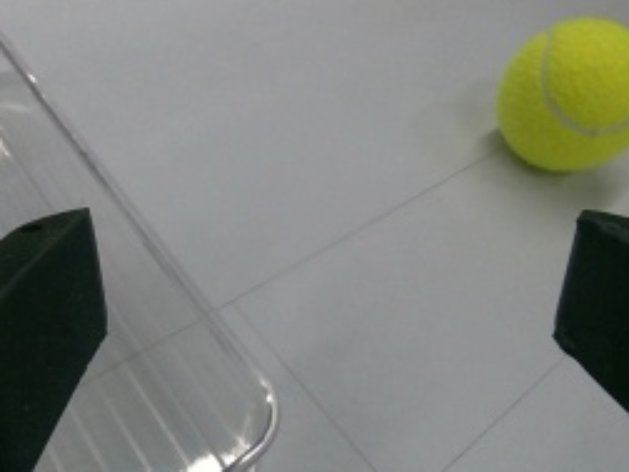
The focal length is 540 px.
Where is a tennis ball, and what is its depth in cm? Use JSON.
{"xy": [577, 91], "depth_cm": 22.3}
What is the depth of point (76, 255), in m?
0.089
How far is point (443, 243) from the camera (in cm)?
23.3
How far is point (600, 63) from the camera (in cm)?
22.0
